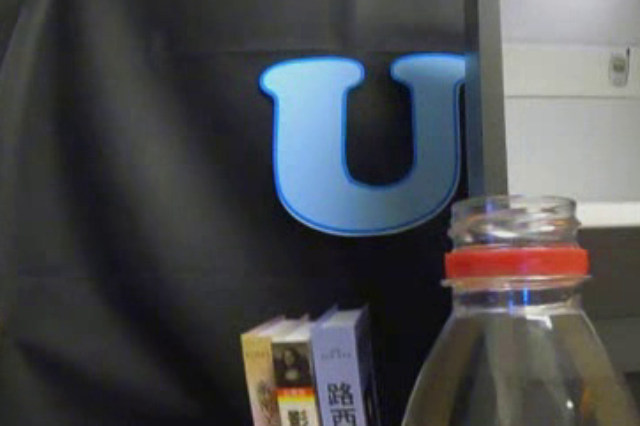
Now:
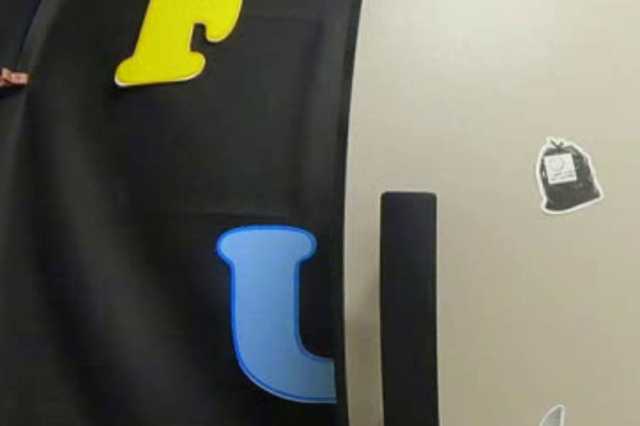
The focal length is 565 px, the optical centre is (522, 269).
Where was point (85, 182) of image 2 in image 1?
[118, 38]
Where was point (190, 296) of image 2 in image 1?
[226, 134]
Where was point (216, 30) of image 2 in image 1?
out of view
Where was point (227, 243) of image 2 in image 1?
[271, 76]
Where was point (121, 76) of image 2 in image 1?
out of view
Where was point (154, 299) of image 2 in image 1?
[188, 142]
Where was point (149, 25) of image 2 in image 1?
out of view
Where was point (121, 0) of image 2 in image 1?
out of view
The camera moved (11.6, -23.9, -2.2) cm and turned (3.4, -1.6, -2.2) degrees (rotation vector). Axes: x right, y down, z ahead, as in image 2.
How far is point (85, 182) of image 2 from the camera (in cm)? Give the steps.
In image 1: (118, 38)
Lens distortion: too large to triangulate
Depth ≈ 72.5 cm
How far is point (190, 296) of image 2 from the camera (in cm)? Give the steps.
In image 1: (226, 134)
Lens distortion: too large to triangulate
Depth ≈ 76.4 cm
